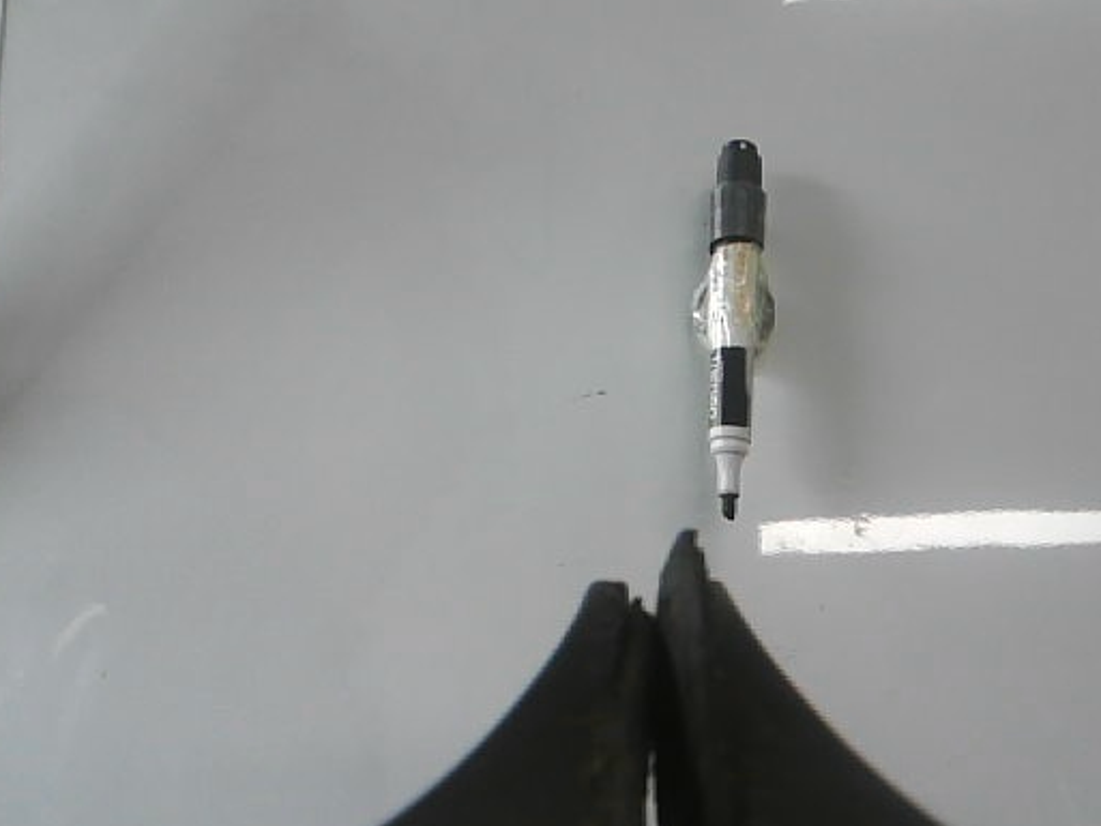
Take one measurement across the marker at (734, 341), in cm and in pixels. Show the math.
True size ≈ 13.5 cm
Opposite edges: (734, 142), (734, 518)
Apparent size = 518 - 142 = 376 px
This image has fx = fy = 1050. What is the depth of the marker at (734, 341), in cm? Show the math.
Distance from the camera = focal length * true size / apparent size = 1050 * 13.5 / 376 = 37.7 cm
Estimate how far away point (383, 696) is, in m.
0.363
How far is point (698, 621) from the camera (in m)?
0.107
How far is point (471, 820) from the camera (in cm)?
7.1
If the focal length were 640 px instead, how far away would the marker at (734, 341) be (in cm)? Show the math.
Distance from the camera = focal length * true size / apparent size = 640 * 13.5 / 376 = 23.0 cm
